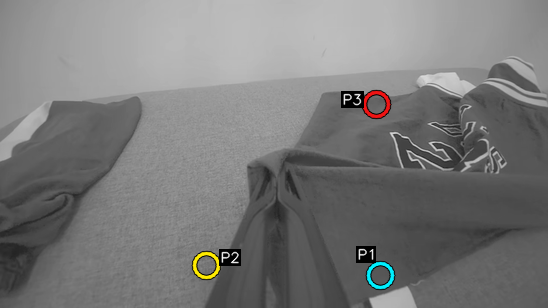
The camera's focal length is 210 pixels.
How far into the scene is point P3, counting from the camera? Approximately 26.8 cm.
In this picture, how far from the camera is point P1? Roughly 12.2 cm from the viewpoint.
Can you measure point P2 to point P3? Roughly 25.8 cm in a straight line.
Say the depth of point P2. It's roughly 13.0 cm from the lens.
